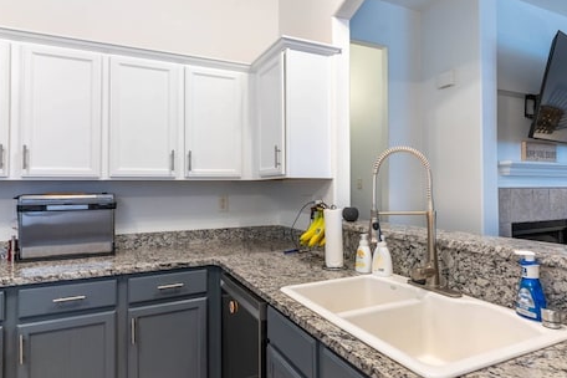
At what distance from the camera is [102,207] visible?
2.27 m

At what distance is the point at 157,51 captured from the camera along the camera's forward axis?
2.31 m

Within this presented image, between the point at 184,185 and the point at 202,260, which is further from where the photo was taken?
the point at 184,185

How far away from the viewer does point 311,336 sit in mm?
1135

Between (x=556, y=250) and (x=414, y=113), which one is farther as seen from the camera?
(x=414, y=113)

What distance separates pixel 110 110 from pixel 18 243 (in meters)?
0.87

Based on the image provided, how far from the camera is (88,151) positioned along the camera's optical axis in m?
2.20

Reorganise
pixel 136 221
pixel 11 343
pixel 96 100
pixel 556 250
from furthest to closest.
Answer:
1. pixel 136 221
2. pixel 96 100
3. pixel 11 343
4. pixel 556 250

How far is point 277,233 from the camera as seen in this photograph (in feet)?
9.70

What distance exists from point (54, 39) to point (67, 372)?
5.62 feet

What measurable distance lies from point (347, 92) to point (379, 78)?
1.24 metres

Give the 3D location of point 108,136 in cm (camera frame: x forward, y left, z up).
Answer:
(223, 100, 31)

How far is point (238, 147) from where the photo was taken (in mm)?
2547

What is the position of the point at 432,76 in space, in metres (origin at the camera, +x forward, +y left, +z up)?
(3.25, -1.34, 1.02)

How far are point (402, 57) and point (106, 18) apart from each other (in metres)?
2.39

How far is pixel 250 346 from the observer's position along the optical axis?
158cm

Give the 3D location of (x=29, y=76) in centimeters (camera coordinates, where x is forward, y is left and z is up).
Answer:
(206, 133, 60)

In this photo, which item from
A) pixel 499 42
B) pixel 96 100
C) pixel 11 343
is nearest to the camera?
pixel 11 343

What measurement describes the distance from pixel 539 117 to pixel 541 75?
0.72 meters

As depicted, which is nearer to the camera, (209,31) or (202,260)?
(202,260)

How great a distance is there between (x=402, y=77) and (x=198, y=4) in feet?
6.02

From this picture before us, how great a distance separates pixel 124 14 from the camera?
258 cm

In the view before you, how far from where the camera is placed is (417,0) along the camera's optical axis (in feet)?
10.5
